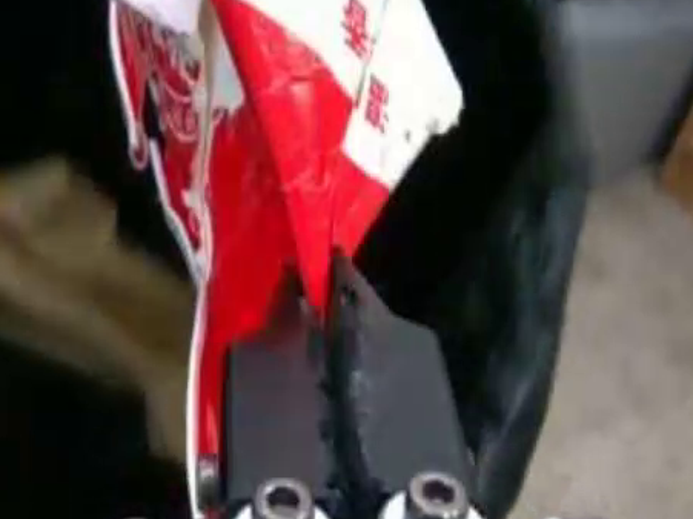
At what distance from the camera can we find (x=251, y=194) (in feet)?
0.43

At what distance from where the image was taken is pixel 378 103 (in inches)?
5.31

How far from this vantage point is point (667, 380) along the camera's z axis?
79.5 centimetres

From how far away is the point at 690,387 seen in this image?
798 millimetres

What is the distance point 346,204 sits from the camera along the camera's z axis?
132mm

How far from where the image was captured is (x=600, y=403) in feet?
2.44

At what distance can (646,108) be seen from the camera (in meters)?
1.02

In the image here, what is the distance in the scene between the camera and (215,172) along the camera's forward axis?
13.3 cm

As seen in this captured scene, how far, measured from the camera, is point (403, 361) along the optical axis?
0.12m

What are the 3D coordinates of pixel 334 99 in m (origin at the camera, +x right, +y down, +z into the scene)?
(-0.003, -0.020, 0.129)

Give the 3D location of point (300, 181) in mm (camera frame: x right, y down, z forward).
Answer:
(-8, -10, 125)

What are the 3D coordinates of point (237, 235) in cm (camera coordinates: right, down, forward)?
(-2.0, -0.3, 13.2)
